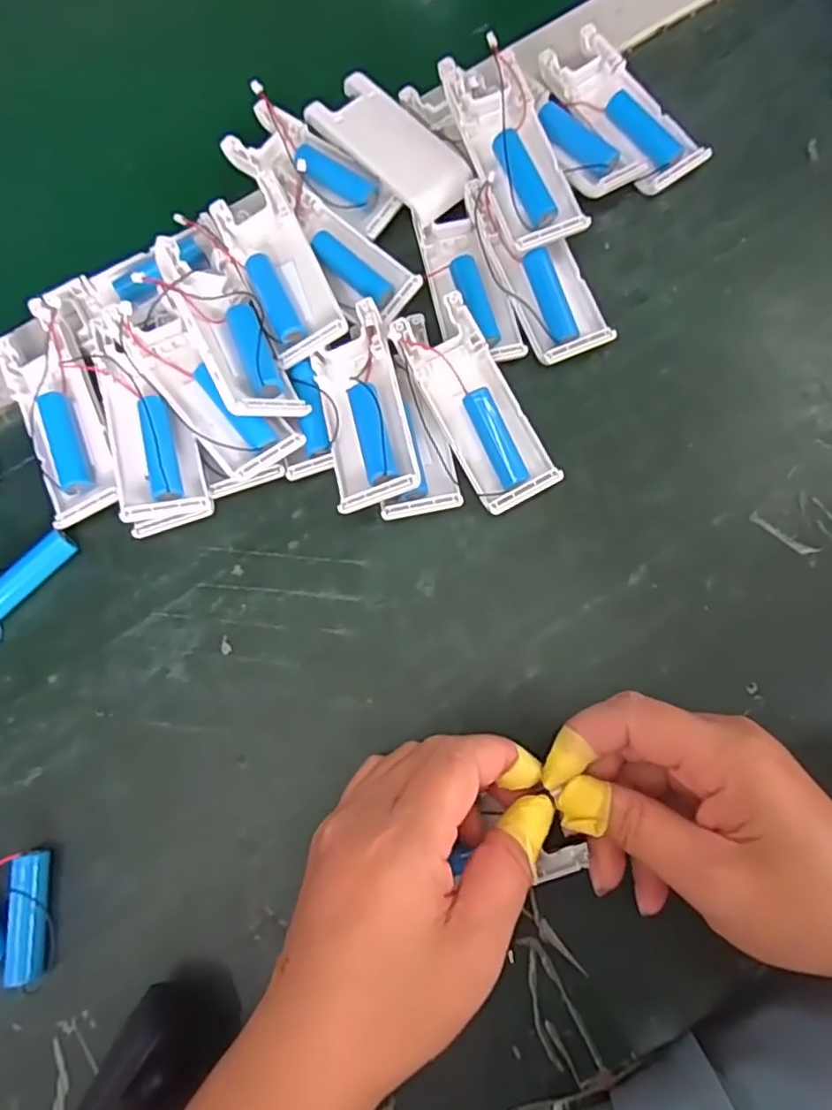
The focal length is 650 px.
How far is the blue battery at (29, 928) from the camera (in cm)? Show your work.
Opposite edges: (32, 852), (23, 989)
Real size ≈ 5.8 cm
Size in the image = √((32 - 23)² + (989 - 852)²) = 137 px
Distance from the camera = focal length · real size / size in the image = 650 · 5.8 / 137 = 27.5 cm
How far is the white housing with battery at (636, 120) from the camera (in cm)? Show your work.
Opposite edges: (547, 49), (675, 183)
Real size ≈ 10.4 cm
Size in the image = √((675 - 547)² + (183 - 49)²) = 185 px
Distance from the camera = focal length · real size / size in the image = 650 · 10.4 / 185 = 36.5 cm
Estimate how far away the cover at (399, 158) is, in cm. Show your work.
Opposite edges: (316, 101), (443, 215)
Real size ≈ 9.3 cm
Size in the image = √((443 - 316)² + (215 - 101)²) = 171 px
Distance from the camera = focal length · real size / size in the image = 650 · 9.3 / 171 = 35.4 cm
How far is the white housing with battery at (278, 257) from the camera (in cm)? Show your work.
Opposite edges: (256, 173), (336, 341)
Real size ≈ 9.5 cm
Size in the image = √((336 - 256)² + (341 - 173)²) = 186 px
Distance from the camera = focal length · real size / size in the image = 650 · 9.5 / 186 = 33.2 cm
